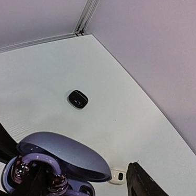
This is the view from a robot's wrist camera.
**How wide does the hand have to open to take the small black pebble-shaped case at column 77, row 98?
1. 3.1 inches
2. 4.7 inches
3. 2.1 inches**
3

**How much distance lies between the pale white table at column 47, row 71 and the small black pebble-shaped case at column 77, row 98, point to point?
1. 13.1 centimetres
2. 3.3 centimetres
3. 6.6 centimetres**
1

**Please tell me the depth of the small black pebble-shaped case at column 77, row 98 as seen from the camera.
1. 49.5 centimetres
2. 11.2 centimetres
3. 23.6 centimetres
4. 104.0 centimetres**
1

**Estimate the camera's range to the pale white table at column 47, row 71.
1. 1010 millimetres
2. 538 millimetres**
2

